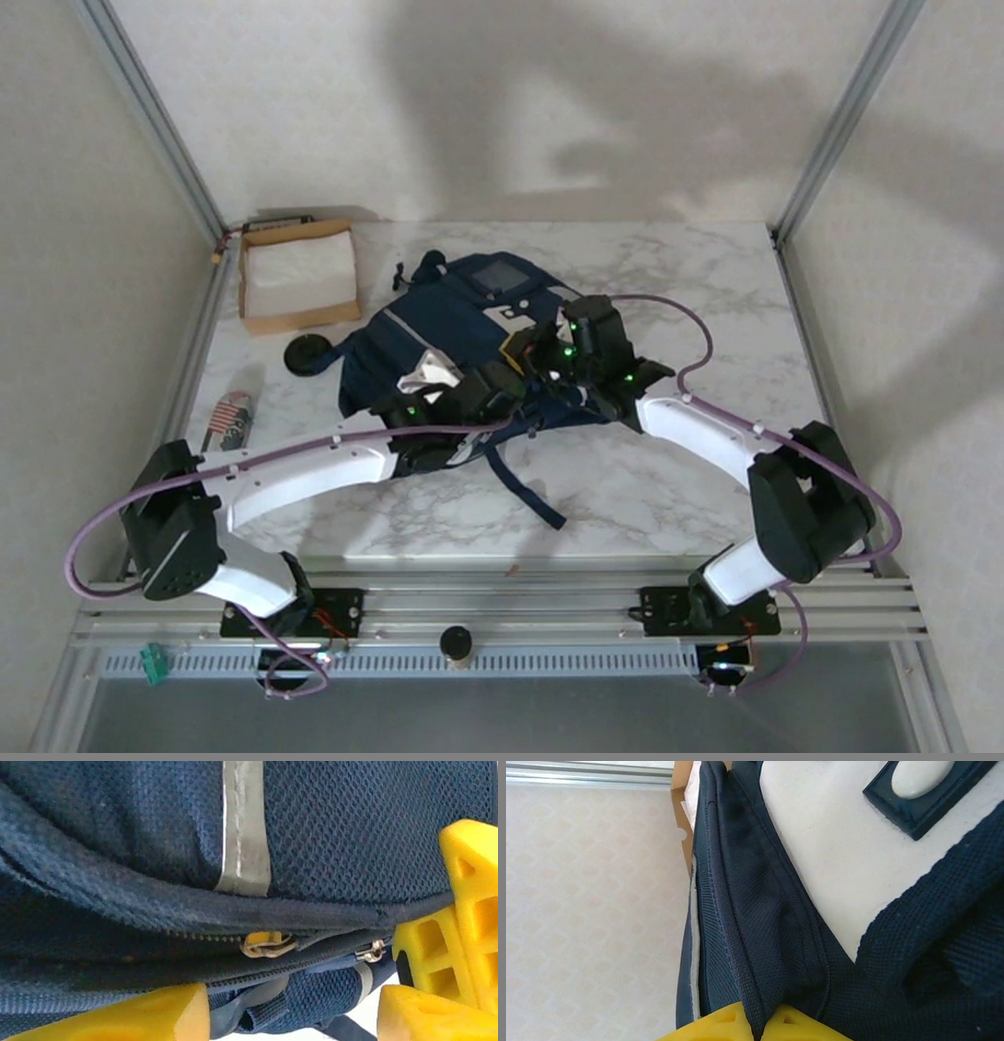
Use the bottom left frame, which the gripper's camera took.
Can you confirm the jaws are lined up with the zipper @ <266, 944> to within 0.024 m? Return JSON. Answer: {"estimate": true}
